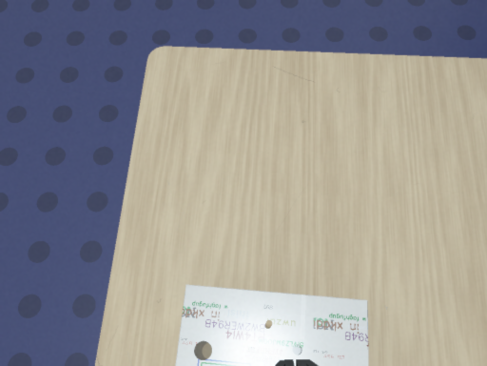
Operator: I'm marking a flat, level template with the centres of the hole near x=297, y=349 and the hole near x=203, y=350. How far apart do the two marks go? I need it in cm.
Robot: approximately 6 centimeters
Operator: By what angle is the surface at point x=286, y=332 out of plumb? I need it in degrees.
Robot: approximately 90°
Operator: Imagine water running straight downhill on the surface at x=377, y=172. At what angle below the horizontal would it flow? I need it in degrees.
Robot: approximately 0°
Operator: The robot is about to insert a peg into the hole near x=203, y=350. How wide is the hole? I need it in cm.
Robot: approximately 1 centimeter
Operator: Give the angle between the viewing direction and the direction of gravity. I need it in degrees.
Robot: approximately 21°
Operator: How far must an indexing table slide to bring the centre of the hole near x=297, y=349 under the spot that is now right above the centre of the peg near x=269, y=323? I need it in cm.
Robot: approximately 2 centimeters
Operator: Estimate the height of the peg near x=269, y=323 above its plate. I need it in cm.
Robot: approximately 2 centimeters
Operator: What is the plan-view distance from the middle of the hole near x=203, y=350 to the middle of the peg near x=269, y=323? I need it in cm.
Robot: approximately 4 centimeters
